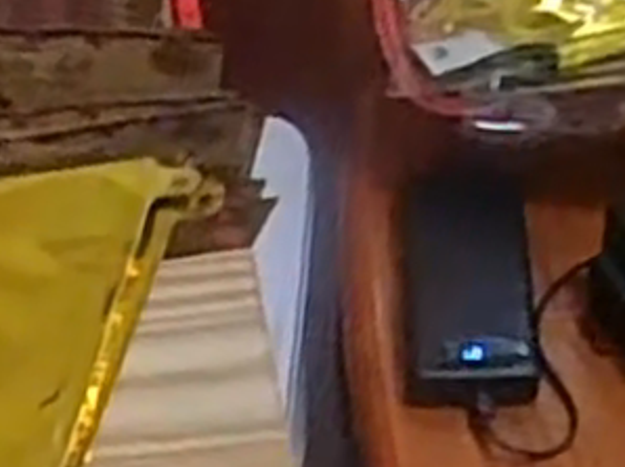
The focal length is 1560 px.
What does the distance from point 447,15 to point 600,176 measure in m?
0.18

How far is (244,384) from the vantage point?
479 mm

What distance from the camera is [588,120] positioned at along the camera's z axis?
0.93 m

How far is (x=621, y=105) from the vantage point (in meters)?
0.91

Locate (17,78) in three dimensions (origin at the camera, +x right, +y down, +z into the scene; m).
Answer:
(-0.152, -0.080, 0.810)

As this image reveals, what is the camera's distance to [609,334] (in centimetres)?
91.8

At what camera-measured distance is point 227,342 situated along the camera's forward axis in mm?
490

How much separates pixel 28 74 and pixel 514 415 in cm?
32.6

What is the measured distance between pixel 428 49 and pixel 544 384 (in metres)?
0.22

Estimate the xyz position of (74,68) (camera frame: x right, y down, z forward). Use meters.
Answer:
(-0.123, -0.085, 0.808)

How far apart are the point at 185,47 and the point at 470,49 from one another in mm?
220

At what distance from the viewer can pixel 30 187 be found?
522 mm

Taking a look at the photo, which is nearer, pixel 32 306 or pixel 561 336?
pixel 32 306

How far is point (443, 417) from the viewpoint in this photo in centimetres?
86.7

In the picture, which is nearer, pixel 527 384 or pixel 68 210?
pixel 68 210

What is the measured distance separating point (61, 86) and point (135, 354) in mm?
355

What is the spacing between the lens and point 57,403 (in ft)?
1.56

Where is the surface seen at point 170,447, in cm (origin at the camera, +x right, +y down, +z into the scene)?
(-4.2, 6.4, 46.4)

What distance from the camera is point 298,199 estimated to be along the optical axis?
3.184ft

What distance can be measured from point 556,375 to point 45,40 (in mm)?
341

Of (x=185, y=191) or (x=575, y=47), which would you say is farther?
(x=575, y=47)
